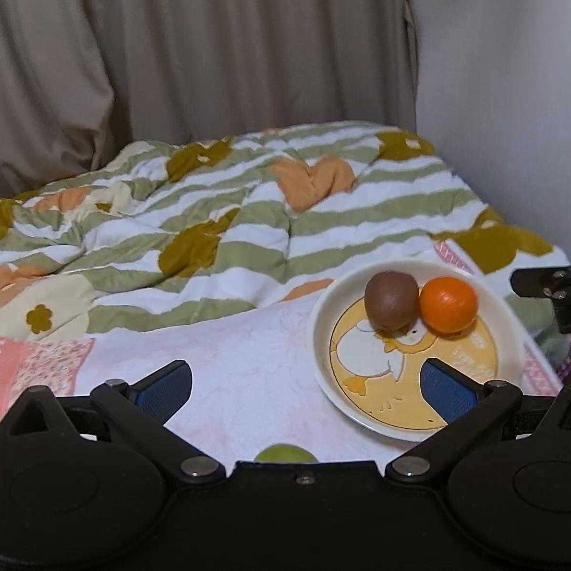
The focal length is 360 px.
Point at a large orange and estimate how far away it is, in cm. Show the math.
Location: (448, 301)
Endpoints: (448, 276), (448, 334)
Apparent span = 334 - 276 = 58 px
True span: about 5.4 cm
Depth = focal length * true span / apparent span = 360 * 5.4 / 58 = 33.5 cm
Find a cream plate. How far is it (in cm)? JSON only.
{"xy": [368, 372], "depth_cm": 30.8}
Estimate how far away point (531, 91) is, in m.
0.657
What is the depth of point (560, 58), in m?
0.522
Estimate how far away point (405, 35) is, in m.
1.024
